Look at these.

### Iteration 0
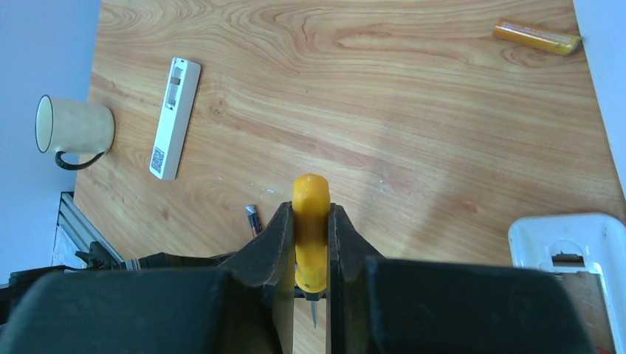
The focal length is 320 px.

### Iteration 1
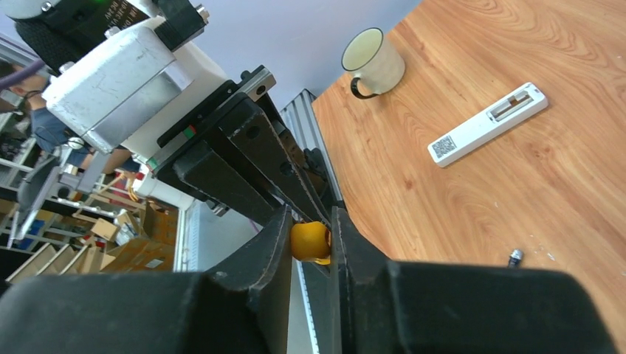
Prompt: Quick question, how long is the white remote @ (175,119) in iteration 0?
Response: Somewhere around 5.8 inches.

